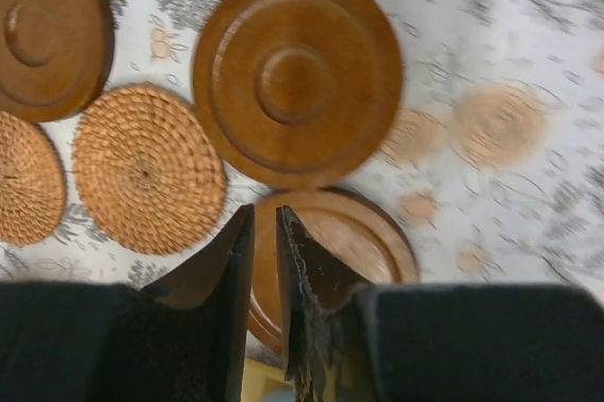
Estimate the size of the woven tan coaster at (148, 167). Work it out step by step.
True size ≈ 10.5 cm
Edges: (102, 95), (189, 246)
Apparent size = √((189 - 102)² + (246 - 95)²) = 174 px
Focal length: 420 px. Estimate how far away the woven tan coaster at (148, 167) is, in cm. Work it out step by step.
Distance from the camera = focal length × true size / apparent size = 420 × 10.5 / 174 = 25.3 cm
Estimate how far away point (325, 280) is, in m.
0.079
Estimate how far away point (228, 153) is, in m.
0.226
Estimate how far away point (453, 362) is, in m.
0.030
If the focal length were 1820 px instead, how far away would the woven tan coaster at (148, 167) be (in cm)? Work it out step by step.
Distance from the camera = focal length × true size / apparent size = 1820 × 10.5 / 174 = 109.8 cm
